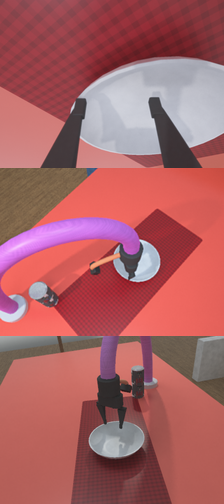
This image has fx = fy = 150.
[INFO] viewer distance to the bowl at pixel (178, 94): 177 millimetres
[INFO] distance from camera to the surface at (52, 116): 222 millimetres
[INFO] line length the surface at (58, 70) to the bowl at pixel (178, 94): 138 millimetres
